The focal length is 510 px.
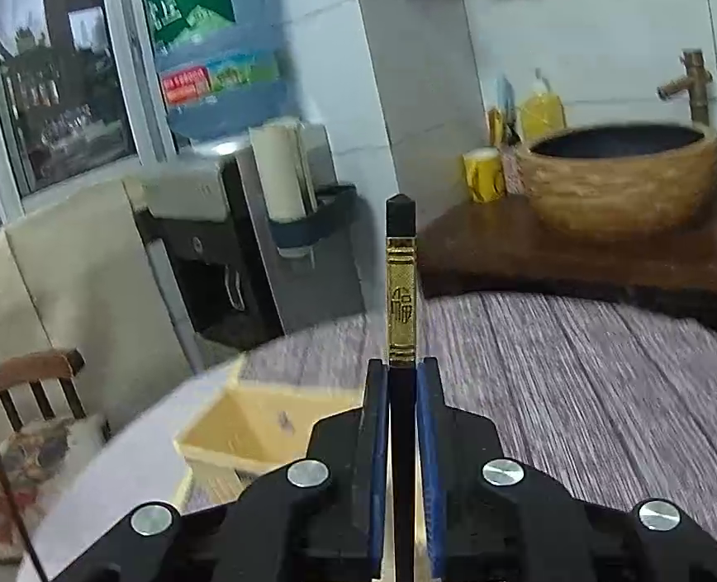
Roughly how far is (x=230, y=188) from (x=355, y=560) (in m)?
0.86

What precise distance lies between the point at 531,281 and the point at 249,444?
23.37 inches

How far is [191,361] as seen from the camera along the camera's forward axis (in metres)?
1.22

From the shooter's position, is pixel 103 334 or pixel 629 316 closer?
pixel 629 316

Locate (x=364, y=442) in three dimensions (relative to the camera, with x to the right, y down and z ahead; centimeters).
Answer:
(0.1, 2.8, 9.1)

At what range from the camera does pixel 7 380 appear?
0.79m

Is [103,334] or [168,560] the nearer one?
[168,560]

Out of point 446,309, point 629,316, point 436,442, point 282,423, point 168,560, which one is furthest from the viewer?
point 446,309

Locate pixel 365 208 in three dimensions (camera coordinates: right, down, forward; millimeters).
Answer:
(14, -172, 1052)

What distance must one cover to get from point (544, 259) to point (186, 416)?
572mm

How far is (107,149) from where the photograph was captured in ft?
3.44

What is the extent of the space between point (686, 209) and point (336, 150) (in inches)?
27.04

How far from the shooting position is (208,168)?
84.9 cm

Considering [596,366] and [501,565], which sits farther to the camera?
[596,366]

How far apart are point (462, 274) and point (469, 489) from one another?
2.733 feet

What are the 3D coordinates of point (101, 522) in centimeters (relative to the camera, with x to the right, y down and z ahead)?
(-26.4, 23.9, 43.2)

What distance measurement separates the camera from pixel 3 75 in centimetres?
82.8

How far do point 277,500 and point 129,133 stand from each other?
1201mm

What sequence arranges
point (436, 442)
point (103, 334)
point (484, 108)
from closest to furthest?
point (436, 442), point (103, 334), point (484, 108)

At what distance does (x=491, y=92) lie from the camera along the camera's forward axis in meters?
1.15

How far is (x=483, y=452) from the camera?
0.09 m

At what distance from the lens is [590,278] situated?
0.72 m

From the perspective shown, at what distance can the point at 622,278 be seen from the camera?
68.4cm
